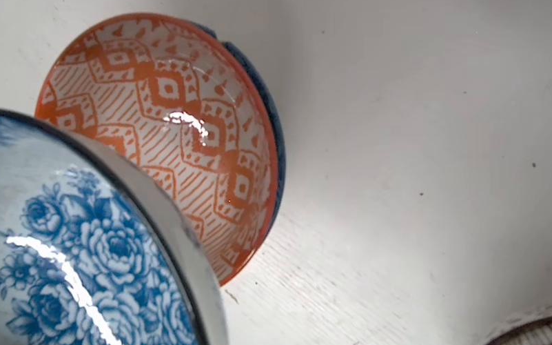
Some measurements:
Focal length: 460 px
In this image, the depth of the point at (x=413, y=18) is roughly 228 millimetres.
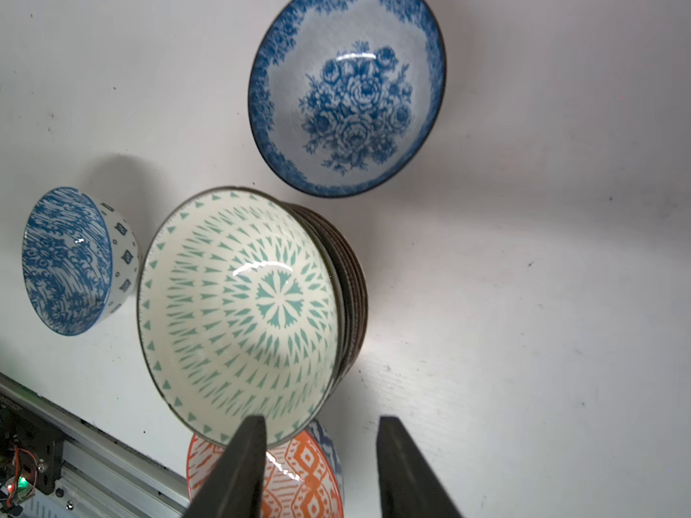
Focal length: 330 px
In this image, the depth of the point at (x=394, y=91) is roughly 216 millimetres.
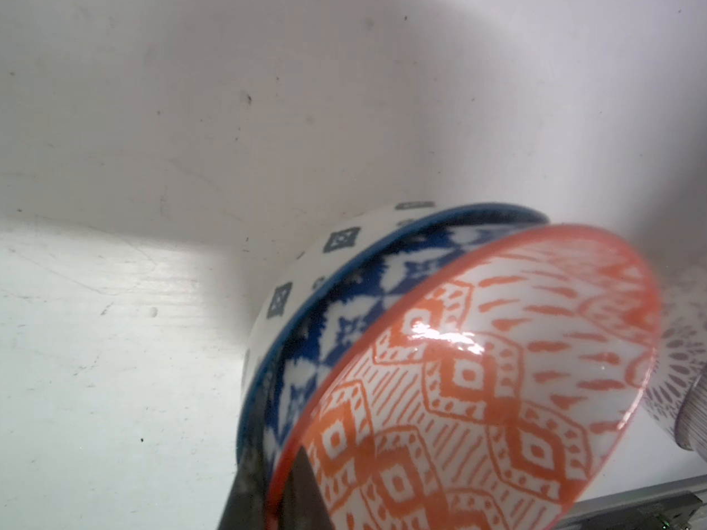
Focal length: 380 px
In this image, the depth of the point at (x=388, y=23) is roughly 122 millimetres.
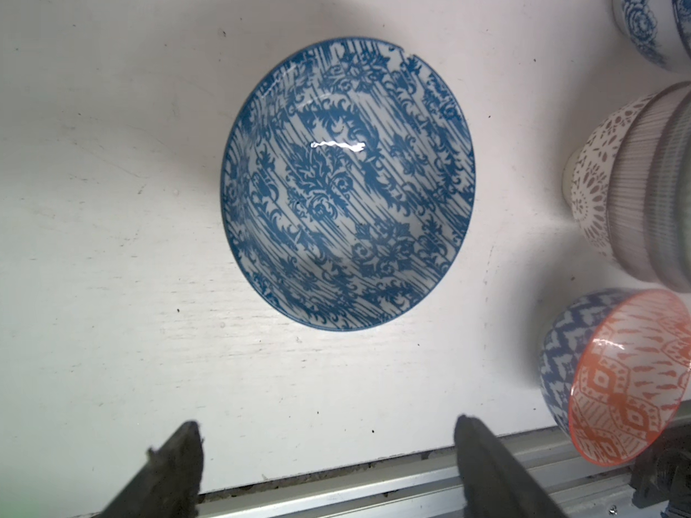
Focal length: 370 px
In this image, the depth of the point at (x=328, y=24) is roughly 190 millimetres.
